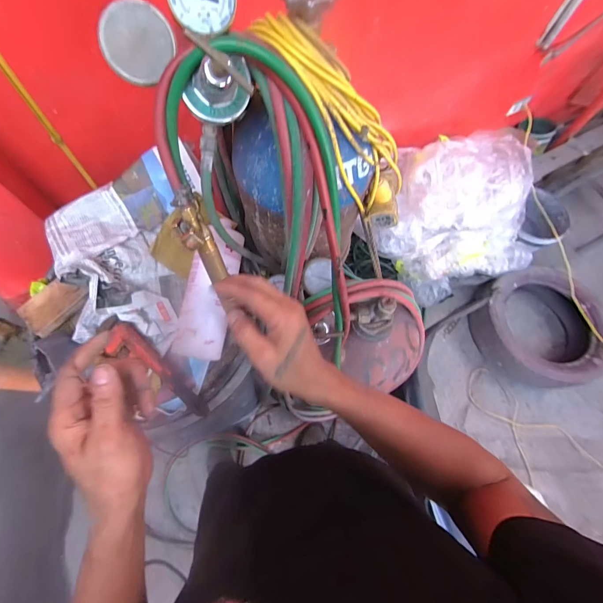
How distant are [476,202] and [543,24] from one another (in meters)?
0.626

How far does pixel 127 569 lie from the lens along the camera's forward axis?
0.290 m

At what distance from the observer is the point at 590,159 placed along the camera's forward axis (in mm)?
1815

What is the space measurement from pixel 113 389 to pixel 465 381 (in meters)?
1.537

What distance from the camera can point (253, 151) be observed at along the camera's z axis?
0.421 m

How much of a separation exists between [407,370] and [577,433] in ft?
4.451

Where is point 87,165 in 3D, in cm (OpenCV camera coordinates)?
(-48.5, -30.9, 66.4)

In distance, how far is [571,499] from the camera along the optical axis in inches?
56.14

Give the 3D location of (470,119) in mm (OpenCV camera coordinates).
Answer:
(727, -797, 1375)

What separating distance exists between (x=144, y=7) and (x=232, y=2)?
3.38 inches

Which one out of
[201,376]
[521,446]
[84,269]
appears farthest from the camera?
[521,446]

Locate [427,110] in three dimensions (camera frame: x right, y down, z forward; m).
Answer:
(0.482, -0.745, 1.213)

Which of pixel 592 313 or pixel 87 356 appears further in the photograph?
pixel 592 313

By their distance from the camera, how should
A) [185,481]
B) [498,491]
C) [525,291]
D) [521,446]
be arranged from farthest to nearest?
[525,291], [521,446], [185,481], [498,491]

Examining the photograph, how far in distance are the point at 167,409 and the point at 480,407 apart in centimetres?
140.5

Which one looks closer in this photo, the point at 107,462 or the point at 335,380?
the point at 107,462

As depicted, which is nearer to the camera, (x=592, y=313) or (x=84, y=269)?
(x=84, y=269)

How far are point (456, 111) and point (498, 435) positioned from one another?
1.357 meters

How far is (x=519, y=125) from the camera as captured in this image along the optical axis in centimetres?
162.7

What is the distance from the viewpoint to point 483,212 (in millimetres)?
1228

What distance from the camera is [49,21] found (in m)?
0.450

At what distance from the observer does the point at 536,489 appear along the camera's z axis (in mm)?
1401

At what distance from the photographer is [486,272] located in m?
1.303
